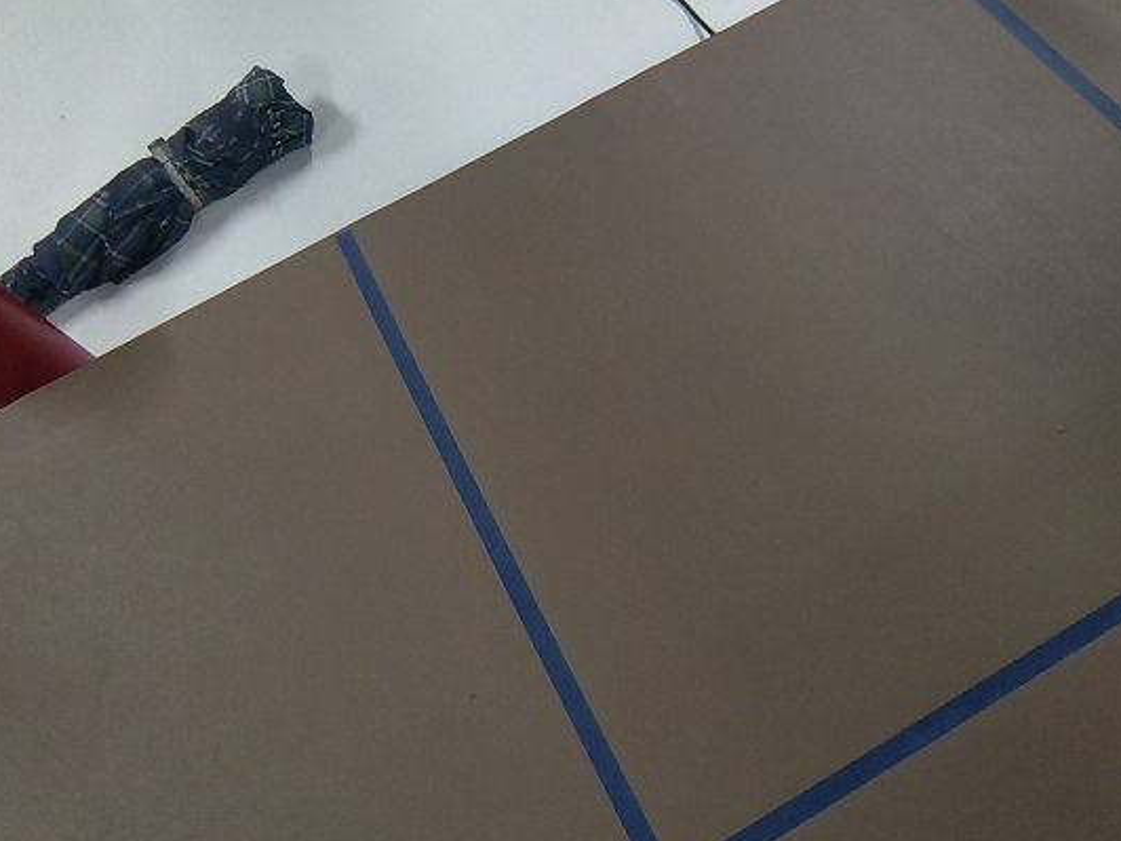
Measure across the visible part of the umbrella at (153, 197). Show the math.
True span ~ 5.7 cm
Opposite edges: (131, 167), (182, 234)
Span in pixels = sqrt((182 - 131)**2 + (234 - 167)**2) = 84 px
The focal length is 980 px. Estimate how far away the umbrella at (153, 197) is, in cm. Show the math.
Depth = focal length * true span / span in pixels = 980 * 5.7 / 84 = 66.5 cm
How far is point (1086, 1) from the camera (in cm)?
57.0
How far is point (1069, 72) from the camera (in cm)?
54.9
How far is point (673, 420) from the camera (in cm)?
49.1
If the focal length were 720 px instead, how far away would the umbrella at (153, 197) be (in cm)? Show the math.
Depth = focal length * true span / span in pixels = 720 * 5.7 / 84 = 48.9 cm
